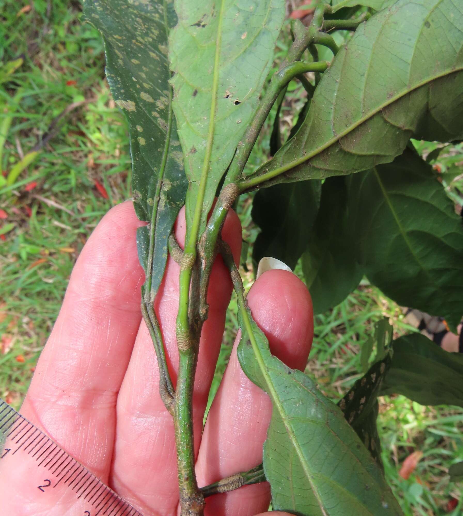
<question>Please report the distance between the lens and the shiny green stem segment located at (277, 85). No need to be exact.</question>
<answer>Roughly 11 cm from the viewpoint.</answer>
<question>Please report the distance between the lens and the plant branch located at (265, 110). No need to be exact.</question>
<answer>Roughly 12 cm from the viewpoint.</answer>
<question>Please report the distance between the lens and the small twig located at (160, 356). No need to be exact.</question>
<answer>Roughly 13 cm from the viewpoint.</answer>
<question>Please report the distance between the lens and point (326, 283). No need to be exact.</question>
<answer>Roughly 15 cm from the viewpoint.</answer>
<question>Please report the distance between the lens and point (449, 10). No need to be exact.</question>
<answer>Roughly 11 cm from the viewpoint.</answer>
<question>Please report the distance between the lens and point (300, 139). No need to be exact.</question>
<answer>Roughly 11 cm from the viewpoint.</answer>
